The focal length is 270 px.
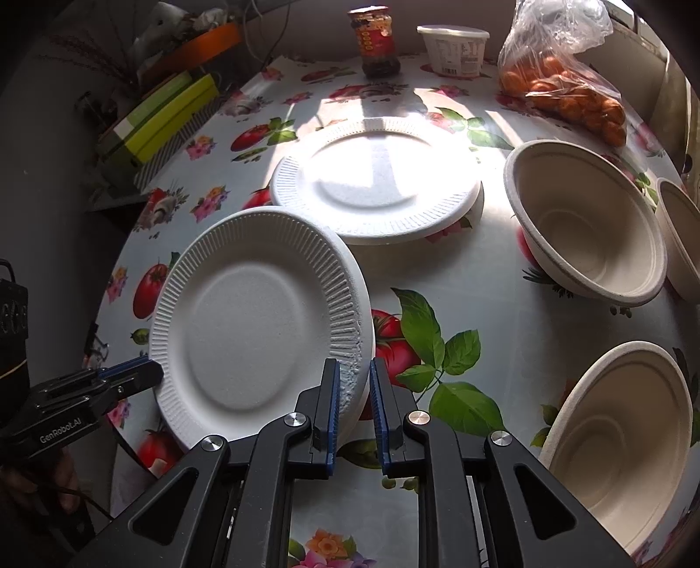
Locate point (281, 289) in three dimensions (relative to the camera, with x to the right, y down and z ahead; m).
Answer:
(-0.042, -0.004, 0.165)

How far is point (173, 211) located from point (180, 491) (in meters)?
0.356

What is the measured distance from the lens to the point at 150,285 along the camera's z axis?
243 millimetres

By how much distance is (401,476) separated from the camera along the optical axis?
0.221 ft

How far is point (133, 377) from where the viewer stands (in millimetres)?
132

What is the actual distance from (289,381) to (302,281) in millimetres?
59

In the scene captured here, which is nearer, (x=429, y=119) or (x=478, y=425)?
(x=478, y=425)

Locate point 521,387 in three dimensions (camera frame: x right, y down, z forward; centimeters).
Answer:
(9.8, 5.2, 12.4)

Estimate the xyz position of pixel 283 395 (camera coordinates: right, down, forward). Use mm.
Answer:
(-37, 56, 141)

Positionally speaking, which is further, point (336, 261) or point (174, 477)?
point (336, 261)

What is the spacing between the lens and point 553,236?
0.153m

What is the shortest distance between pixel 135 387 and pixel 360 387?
0.499ft

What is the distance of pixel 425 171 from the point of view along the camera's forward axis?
208 mm

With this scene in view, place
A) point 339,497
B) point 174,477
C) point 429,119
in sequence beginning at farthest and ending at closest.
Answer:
point 429,119 → point 339,497 → point 174,477

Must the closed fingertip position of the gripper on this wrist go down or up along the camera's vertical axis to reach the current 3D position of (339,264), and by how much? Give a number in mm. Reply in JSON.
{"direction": "up", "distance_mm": 54}

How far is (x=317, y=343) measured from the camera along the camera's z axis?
5.71 inches

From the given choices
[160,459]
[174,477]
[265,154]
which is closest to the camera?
[174,477]

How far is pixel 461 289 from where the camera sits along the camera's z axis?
0.520 feet

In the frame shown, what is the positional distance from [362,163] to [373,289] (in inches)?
5.23

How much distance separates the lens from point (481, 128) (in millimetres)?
224

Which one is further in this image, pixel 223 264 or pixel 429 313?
pixel 223 264

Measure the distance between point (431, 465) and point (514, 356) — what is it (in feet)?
0.346

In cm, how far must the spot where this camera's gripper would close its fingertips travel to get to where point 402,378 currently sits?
3.4

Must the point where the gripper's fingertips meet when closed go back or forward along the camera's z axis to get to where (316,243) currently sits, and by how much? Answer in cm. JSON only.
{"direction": "forward", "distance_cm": 2.4}

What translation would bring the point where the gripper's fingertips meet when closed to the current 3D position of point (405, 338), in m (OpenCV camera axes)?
(0.032, -0.012, 0.025)

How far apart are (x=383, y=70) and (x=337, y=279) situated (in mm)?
411

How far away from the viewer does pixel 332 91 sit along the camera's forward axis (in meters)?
0.342
